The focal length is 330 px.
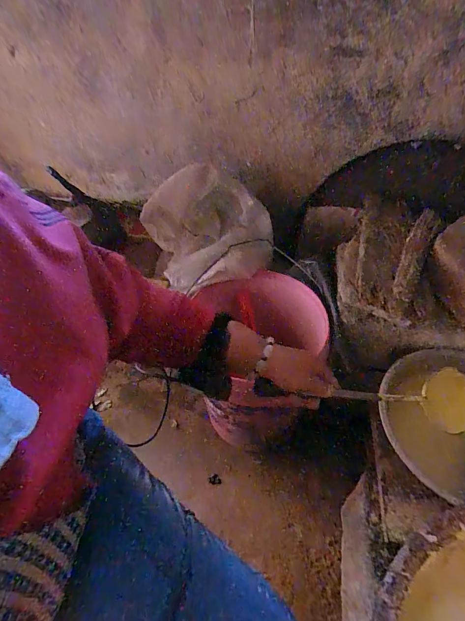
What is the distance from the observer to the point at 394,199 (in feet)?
2.014

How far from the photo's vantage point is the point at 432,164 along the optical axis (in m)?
0.548

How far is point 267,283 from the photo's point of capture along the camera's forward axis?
30.43 inches

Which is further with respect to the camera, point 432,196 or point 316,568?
point 316,568

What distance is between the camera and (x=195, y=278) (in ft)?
2.527

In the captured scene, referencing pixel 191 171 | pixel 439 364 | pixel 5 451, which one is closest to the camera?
pixel 5 451

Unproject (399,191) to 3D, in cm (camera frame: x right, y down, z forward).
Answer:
(30.7, -21.8, 59.9)

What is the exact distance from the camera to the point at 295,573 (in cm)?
68.7

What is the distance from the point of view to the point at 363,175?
59.4 centimetres

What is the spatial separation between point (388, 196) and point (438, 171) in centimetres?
8.4

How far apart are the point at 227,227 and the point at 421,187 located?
1.385ft

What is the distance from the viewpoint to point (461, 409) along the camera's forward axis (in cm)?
62.5

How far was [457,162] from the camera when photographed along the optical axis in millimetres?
541

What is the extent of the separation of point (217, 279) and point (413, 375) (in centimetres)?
46.2

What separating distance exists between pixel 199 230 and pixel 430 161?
0.504 metres

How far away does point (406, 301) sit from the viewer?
61.0 cm

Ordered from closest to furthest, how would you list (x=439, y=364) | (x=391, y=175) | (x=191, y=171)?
(x=391, y=175), (x=439, y=364), (x=191, y=171)

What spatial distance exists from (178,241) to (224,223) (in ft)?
0.416

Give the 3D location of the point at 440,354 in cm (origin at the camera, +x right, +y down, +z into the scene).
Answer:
(41.1, 8.6, 64.5)

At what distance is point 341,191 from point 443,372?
0.403 m

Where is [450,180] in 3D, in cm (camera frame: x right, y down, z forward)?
(37.9, -22.6, 56.8)

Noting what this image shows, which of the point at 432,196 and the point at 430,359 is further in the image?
the point at 430,359

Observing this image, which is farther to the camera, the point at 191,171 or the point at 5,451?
the point at 191,171
